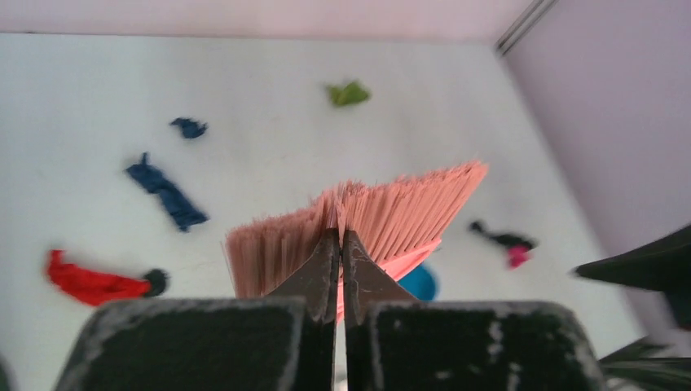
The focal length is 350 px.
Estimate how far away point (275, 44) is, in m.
0.640
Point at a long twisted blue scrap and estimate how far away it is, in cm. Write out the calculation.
Pixel: (188, 216)
Edges: (138, 163), (194, 224)
Apparent span = √((194 − 138)² + (224 − 163)²) = 83 px
Real span ≈ 11.3 cm
Distance from the camera = focal length × real span ÷ apparent span = 350 × 11.3 ÷ 83 = 47.7 cm
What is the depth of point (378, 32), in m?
0.720
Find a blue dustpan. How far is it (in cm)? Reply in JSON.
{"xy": [418, 283], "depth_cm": 54.5}
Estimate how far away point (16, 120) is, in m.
0.461
